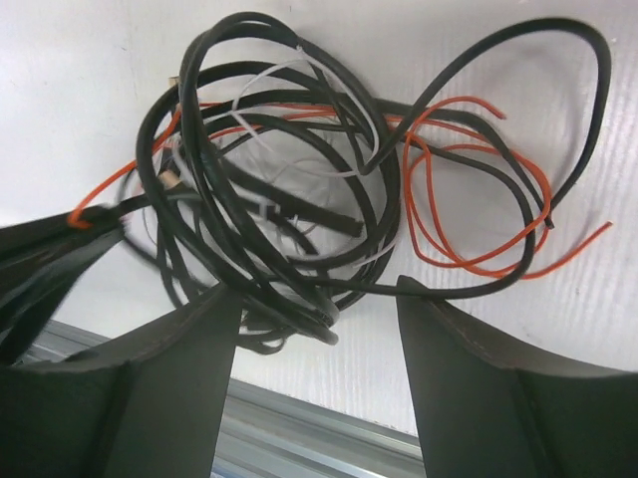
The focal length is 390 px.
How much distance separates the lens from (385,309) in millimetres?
212

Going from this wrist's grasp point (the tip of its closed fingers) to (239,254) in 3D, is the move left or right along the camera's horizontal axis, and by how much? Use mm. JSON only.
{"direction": "left", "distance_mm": 28}

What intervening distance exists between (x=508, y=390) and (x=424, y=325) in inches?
1.96

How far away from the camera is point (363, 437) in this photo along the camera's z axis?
0.250 metres

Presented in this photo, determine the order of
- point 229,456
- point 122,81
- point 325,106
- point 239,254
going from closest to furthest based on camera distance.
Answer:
point 239,254 → point 325,106 → point 122,81 → point 229,456

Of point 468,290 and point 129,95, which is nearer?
point 468,290

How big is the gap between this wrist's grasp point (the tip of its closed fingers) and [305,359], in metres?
0.114

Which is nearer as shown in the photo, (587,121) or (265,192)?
(587,121)

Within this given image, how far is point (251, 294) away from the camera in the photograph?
5.77 inches

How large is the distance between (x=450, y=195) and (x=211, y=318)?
122 mm

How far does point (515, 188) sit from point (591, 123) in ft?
0.115

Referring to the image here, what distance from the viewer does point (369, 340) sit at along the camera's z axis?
0.223m

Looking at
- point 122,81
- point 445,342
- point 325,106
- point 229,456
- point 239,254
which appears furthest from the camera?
point 229,456

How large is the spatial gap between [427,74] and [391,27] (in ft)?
0.086

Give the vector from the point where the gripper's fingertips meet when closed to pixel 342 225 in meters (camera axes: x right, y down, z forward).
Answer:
(0.013, -0.027, 0.055)

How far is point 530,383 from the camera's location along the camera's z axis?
55 mm

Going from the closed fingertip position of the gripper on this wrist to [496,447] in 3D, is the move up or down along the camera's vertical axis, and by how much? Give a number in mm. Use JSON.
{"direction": "down", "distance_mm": 18}

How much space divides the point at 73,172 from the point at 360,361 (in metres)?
0.254

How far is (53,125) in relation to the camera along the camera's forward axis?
0.287 m

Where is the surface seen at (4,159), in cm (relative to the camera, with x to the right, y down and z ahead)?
(-26.9, -7.2, 32.9)

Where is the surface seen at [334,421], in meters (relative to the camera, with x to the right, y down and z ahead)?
(0.009, 0.117, 0.256)

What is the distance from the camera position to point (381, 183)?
0.194 metres

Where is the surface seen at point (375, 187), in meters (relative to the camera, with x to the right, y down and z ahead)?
(0.028, -0.029, 0.196)

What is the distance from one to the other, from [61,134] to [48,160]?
31 mm

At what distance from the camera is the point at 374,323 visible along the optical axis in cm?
21.8

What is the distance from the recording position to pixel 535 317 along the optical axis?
0.179 m
